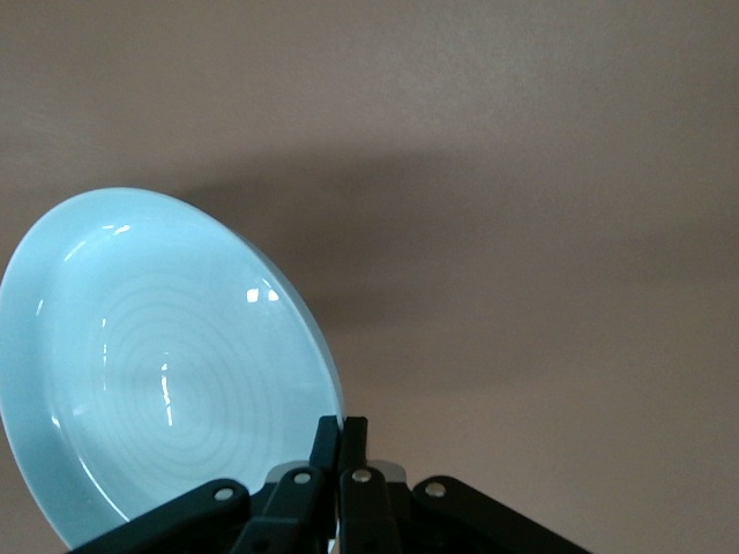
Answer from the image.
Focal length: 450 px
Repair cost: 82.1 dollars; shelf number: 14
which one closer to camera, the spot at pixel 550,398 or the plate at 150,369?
plate at 150,369
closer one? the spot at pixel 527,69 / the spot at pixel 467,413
spot at pixel 527,69
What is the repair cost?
The repair cost is 82.1 dollars.
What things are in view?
A shiny light blue plate and a black gripper are in view against a plain brownish surface.
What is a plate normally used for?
Serving food
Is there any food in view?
No, there's no food.
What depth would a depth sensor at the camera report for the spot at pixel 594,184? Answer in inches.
12
